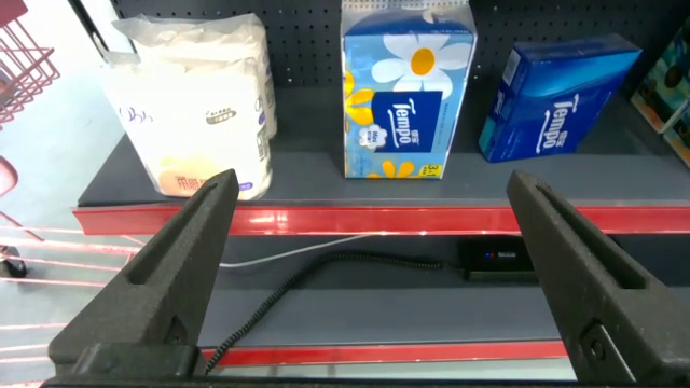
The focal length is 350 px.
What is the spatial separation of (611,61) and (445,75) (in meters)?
0.219

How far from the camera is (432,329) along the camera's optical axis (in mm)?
743

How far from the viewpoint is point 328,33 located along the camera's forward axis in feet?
1.882

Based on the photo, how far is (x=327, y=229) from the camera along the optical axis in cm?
46.7

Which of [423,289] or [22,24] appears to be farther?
[423,289]

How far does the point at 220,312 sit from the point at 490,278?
0.603 meters

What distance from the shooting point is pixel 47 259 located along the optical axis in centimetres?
84.7

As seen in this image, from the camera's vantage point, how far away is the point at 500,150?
0.496 m

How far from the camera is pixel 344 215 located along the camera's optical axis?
0.459 m

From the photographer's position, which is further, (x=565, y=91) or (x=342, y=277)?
(x=342, y=277)

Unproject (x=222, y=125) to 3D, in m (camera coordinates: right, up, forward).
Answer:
(-0.133, 0.076, 0.385)

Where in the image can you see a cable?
[334, 257]

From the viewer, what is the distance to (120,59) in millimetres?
382

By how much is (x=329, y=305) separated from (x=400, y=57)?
573 millimetres

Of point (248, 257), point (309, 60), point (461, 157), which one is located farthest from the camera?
point (248, 257)

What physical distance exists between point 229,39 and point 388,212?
11.49 inches

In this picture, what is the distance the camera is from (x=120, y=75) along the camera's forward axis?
370 millimetres

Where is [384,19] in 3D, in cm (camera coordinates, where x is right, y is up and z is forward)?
(3.8, 17.8, 36.0)
